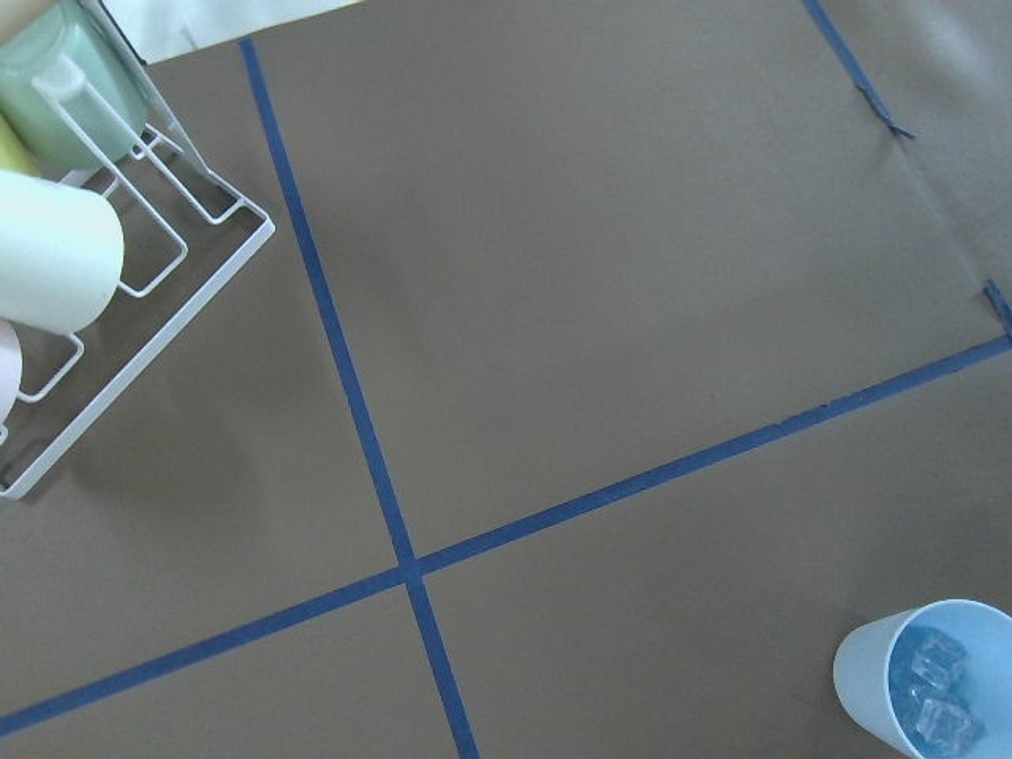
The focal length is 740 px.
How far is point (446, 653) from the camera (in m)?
0.405
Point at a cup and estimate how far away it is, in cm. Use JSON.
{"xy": [60, 233], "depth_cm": 35.3}
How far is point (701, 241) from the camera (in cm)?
48.0
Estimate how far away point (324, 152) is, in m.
0.502
